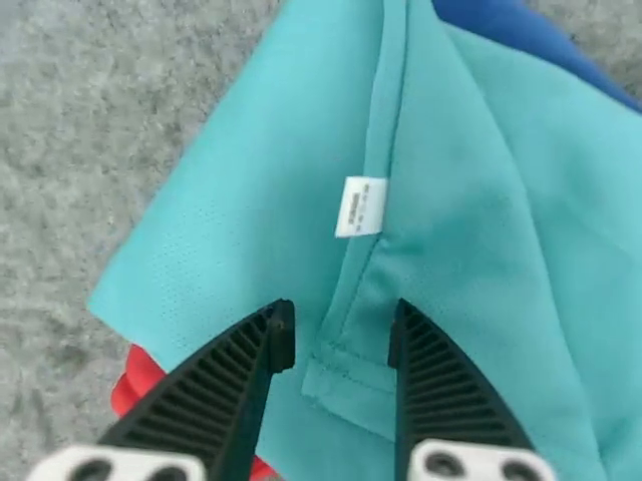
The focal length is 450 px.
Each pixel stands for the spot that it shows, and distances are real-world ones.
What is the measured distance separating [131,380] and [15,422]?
0.260 feet

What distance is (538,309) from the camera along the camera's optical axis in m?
0.13

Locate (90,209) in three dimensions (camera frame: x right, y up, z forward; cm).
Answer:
(-9.5, 1.2, 18.0)

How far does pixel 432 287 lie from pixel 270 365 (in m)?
0.05

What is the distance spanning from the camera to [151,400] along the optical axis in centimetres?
8.8

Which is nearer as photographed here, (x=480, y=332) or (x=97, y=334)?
(x=480, y=332)

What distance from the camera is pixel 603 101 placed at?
0.14 metres

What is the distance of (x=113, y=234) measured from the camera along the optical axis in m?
0.18

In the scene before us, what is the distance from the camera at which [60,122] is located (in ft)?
0.58

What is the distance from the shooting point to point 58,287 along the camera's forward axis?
182mm

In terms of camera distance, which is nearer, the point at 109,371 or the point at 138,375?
the point at 138,375

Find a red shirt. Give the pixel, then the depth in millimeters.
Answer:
(135,385), 148 millimeters

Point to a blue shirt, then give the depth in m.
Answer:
(507, 30), 0.151 m

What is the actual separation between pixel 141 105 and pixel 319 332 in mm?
114

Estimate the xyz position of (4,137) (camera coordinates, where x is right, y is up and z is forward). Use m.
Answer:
(-0.129, 0.041, 0.178)

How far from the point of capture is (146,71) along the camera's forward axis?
177mm

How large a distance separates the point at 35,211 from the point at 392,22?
0.15 metres

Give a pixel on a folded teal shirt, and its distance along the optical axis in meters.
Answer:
(302, 191), 0.138 meters

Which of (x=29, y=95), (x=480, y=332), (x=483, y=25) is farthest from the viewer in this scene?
(x=29, y=95)

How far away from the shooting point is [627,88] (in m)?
0.18
